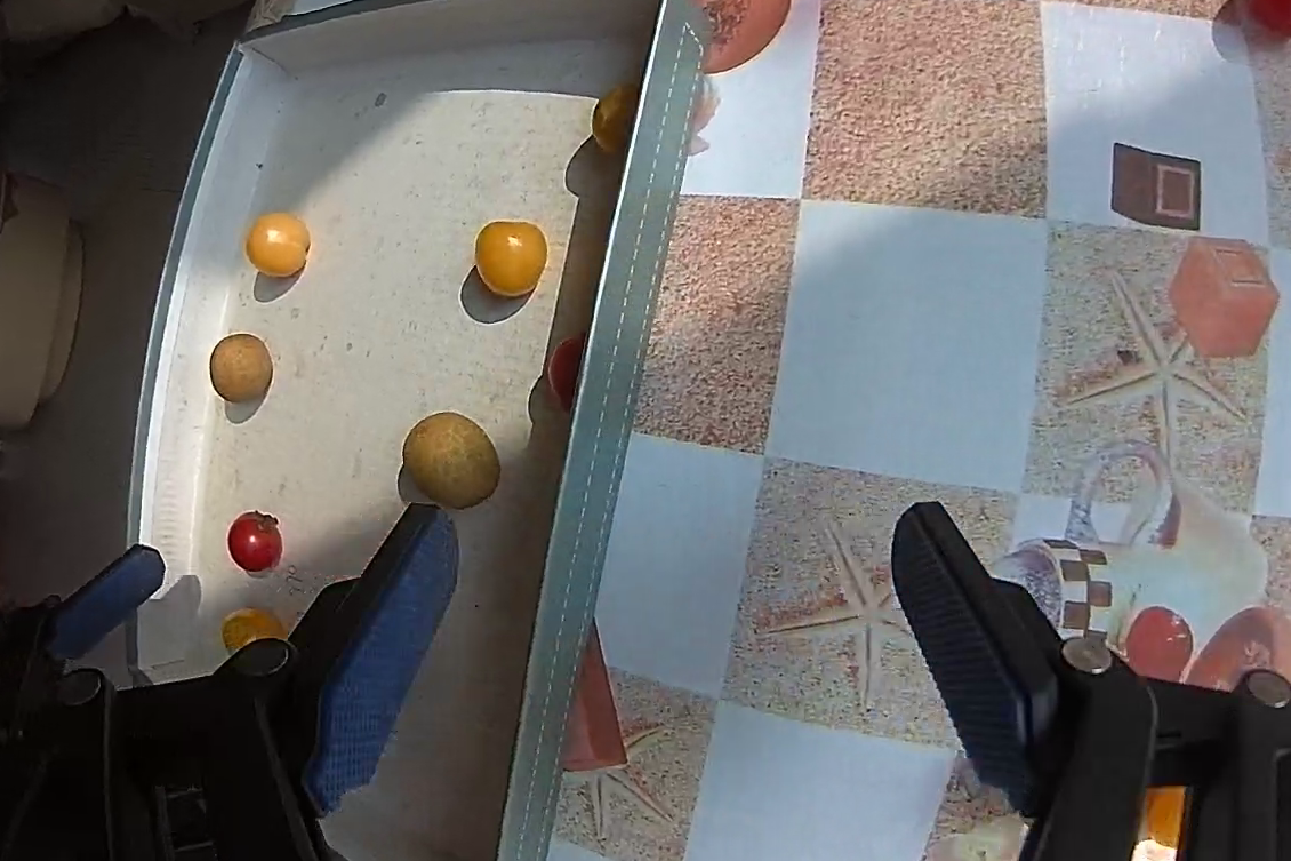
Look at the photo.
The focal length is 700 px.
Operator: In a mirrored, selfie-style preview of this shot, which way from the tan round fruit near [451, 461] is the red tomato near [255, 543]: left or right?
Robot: Right.
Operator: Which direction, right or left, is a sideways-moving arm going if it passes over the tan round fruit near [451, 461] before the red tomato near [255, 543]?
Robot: Left.
